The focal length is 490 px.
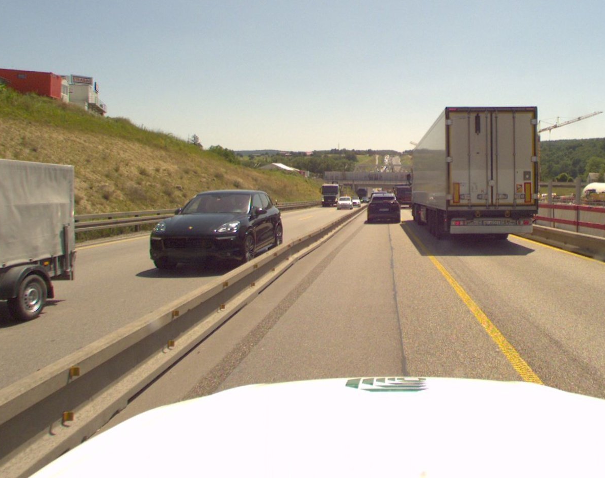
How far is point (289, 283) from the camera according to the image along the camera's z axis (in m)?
8.81

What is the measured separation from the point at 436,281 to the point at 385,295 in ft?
4.87

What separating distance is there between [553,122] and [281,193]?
213 ft

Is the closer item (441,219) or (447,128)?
(447,128)

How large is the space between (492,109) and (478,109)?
1.29 feet

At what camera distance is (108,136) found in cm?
4322

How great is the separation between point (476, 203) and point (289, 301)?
7659 millimetres

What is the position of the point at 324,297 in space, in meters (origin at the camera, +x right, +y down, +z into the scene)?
(0.40, 0.84, 7.49)

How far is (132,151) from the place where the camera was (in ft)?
142

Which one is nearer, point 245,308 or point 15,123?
point 245,308

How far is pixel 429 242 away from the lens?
1503 centimetres

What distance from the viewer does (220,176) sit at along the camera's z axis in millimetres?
56305

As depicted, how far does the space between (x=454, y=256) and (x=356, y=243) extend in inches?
166

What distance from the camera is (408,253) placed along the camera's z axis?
12471 mm

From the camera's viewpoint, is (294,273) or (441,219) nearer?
(294,273)

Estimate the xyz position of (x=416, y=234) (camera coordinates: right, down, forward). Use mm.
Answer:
(4468, -176, 18519)

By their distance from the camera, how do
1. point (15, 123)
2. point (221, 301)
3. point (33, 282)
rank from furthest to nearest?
1. point (15, 123)
2. point (33, 282)
3. point (221, 301)

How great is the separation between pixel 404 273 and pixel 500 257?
3.24 metres

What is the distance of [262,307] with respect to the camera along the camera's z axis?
7.11 metres

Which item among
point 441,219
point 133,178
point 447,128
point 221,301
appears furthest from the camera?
point 133,178

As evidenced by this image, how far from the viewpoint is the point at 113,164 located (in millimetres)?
36203

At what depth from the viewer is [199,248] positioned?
1080cm

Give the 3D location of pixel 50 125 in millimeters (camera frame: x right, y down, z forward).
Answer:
(-16394, -7621, 35584)
